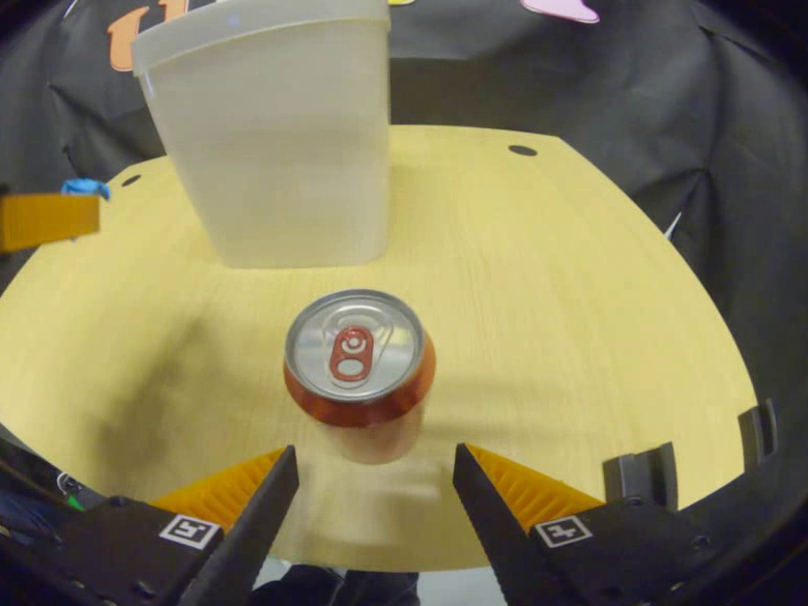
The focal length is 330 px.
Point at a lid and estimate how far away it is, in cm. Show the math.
Position in the image: (354, 348)
Edges: (286, 345), (425, 345)
Apparent size = 425 - 286 = 139 px
Physical size ≈ 5.3 cm
Distance from the camera = focal length × physical size / apparent size = 330 × 5.3 / 139 = 12.6 cm
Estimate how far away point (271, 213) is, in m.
0.269
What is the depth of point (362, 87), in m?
0.177
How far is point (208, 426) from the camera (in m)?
0.213
